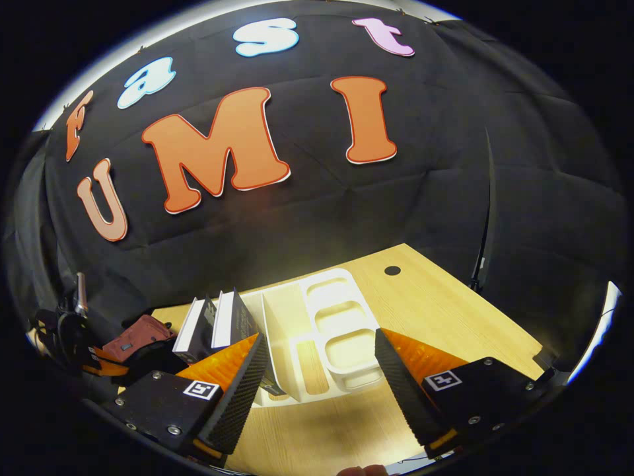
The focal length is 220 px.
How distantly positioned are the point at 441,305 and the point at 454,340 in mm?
128

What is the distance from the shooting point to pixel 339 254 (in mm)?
711

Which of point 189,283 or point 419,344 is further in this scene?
point 189,283

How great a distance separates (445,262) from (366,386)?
69.8cm

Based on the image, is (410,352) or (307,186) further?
(307,186)

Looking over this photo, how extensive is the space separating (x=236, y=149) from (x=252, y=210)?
18.5 cm

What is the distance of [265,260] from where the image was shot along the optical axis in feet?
2.085

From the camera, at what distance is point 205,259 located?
57.9 centimetres

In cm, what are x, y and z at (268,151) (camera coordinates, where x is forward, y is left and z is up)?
(46.0, 11.4, 23.5)

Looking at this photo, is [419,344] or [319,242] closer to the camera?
[419,344]

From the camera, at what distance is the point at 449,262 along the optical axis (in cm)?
78.3

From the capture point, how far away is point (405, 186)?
23.73 inches

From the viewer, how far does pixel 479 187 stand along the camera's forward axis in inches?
24.24

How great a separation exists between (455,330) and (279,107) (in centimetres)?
72.7

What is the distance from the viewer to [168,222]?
1.581 ft

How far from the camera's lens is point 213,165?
44.2cm

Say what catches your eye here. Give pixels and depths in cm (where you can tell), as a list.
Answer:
- bookshelf [336, 330]: 30.3 cm
- schoolbag [141, 337]

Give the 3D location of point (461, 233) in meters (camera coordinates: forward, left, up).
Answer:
(0.710, -0.581, 0.024)
